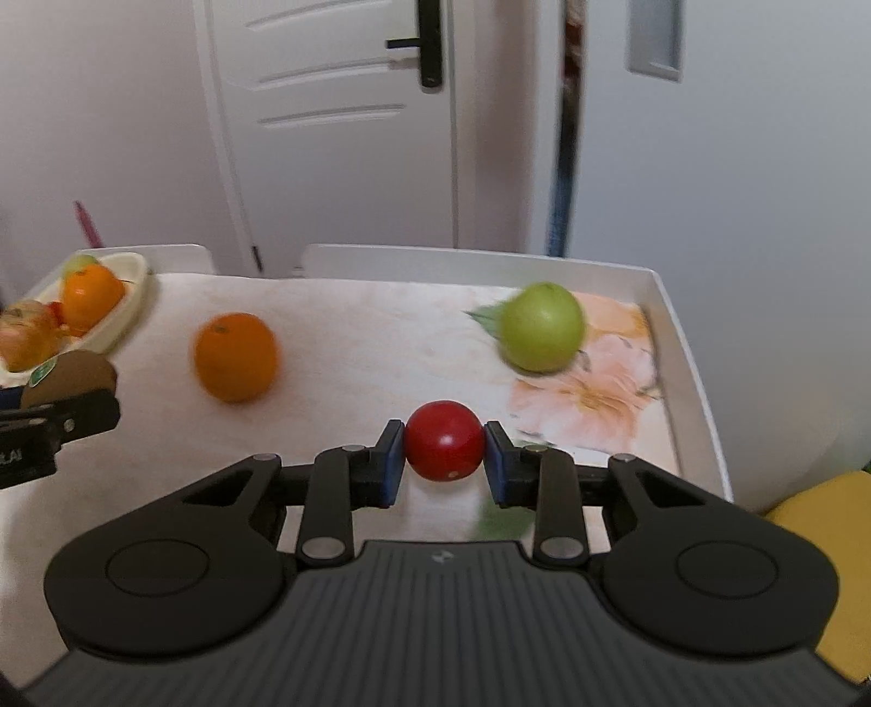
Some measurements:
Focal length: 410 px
shallower of the small red tomato at (442,433) and the white fruit bowl ... small red tomato
the green apple at (543,327) real width (inches) ... 1.9
camera range to the green apple at (543,327) (inches) ... 8.6
